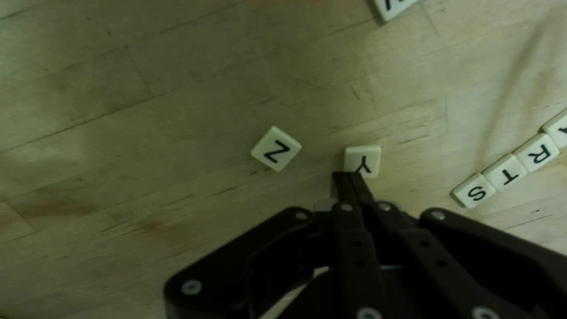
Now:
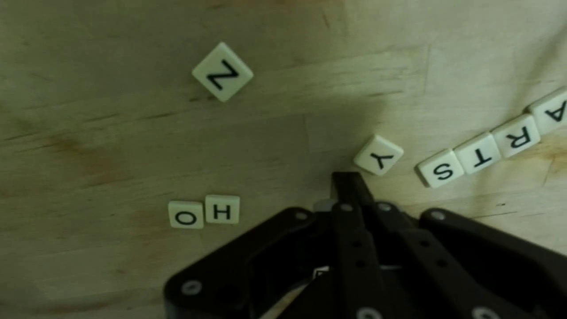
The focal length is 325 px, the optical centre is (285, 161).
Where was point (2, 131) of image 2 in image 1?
[99, 225]
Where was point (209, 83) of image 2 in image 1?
[266, 160]
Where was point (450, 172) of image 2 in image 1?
[483, 192]
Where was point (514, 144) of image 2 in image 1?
[536, 160]
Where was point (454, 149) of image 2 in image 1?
[483, 172]
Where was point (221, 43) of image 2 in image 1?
[273, 127]
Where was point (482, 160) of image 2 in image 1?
[510, 178]
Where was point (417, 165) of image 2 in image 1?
[452, 191]
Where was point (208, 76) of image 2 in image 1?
[265, 154]
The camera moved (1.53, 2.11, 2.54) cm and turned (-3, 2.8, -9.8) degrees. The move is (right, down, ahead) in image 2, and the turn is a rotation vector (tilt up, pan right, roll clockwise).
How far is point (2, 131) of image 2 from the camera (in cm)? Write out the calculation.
In image 1: (99, 225)
Lens distortion: small
Corrected for the turn = (99, 225) rotated by (3, -2.8, 9.8) degrees = (72, 175)
Parallax in x = 72 - 2 = 70 px
Pixels from centre = 72 - 285 = -213 px
Depth = (focal length * move right - pixels from centre * move ahead) / parallax = (325 * 1.53 - (-213) * 2.54) / 70 = (497.25 - (-541.02)) / 70 = 1038.27 / 70 = 14.8 cm
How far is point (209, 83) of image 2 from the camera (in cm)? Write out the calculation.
In image 1: (266, 160)
Lens distortion: small
Corrected for the turn = (266, 160) rotated by (3, -2.8, 9.8) degrees = (252, 138)
Parallax in y = 138 - 83 = 55 px
Pixels from centre = 138 - 161 = -23 px
Depth = (focal length * move down - pixels from centre * move ahead) / parallax = (325 * 2.11 - (-23) * 2.54) / 55 = (685.75 - (-58.42)) / 55 = 744.17 / 55 = 13.5 cm
